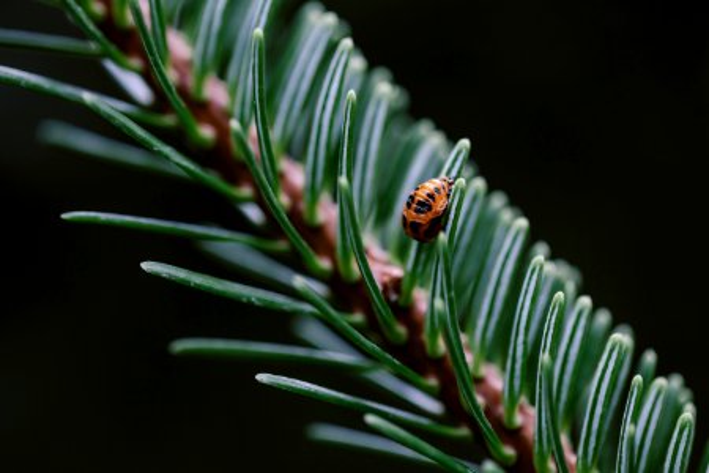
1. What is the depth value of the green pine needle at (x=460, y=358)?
About 12.1 cm.
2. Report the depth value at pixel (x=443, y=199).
About 13.1 cm.
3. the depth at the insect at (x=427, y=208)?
About 12.9 cm.
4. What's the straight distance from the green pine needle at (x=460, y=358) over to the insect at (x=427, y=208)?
About 1.6 cm.
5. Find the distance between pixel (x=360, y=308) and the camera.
About 13.5 cm.
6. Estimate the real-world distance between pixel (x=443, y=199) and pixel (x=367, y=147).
About 1.9 cm.
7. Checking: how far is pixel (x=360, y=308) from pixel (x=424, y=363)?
About 0.9 cm.
